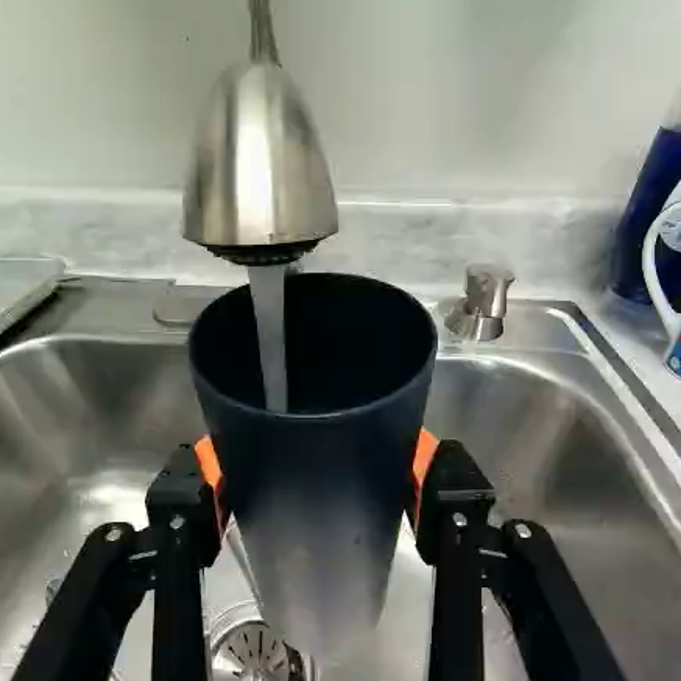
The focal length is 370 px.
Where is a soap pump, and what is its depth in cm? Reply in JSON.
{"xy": [483, 299], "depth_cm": 32.8}
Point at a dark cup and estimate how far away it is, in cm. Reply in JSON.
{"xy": [315, 501], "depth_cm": 11.0}
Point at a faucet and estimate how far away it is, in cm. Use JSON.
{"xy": [261, 165], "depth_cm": 11.0}
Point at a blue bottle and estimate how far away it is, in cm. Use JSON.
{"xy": [652, 201], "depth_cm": 29.7}
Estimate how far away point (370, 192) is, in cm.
39.6
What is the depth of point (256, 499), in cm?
11.8
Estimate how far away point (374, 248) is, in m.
0.406
